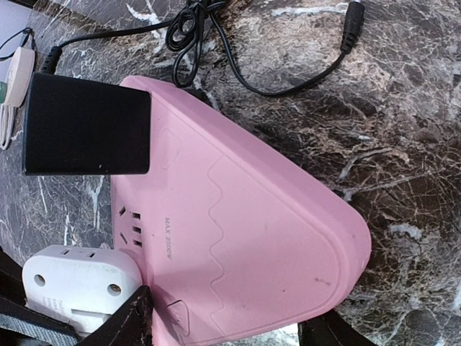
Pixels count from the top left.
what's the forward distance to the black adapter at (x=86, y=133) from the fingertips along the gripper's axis 1.3 cm
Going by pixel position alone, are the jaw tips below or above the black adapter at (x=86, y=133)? below
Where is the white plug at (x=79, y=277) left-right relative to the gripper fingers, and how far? 5.8 cm to the left
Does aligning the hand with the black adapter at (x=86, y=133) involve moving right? no
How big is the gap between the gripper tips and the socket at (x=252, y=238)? 4.7 cm
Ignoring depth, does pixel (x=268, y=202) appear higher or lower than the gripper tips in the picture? higher
